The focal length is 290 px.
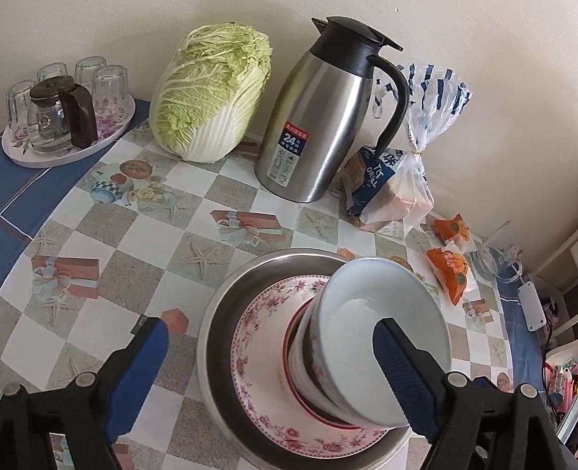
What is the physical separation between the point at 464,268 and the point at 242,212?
0.376 m

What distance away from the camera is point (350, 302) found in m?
0.188

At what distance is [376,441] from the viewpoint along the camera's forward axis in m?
0.192

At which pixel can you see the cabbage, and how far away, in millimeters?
(210,86), 296 millimeters

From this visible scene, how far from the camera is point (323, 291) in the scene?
157 millimetres

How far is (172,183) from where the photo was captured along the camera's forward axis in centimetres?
37.1

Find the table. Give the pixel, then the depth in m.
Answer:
[130,251], 0.289 m

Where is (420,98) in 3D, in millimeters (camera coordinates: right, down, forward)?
(177, -180, 317)

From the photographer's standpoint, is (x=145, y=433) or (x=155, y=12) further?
(x=155, y=12)

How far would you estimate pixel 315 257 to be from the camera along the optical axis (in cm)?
30.3

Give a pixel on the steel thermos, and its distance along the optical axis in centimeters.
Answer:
(317, 119), 33.9 centimeters

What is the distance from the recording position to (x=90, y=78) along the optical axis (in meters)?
0.350

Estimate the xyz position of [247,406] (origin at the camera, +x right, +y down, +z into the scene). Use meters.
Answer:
(-0.030, 0.131, 0.187)

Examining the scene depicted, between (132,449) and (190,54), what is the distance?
0.423 metres

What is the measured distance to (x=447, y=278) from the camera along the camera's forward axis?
1.365 feet

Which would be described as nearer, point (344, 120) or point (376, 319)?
point (376, 319)

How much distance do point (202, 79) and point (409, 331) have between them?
1.093 ft

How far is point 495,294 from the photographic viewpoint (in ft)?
1.589

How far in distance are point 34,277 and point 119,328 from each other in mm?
126

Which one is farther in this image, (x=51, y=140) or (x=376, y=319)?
(x=51, y=140)
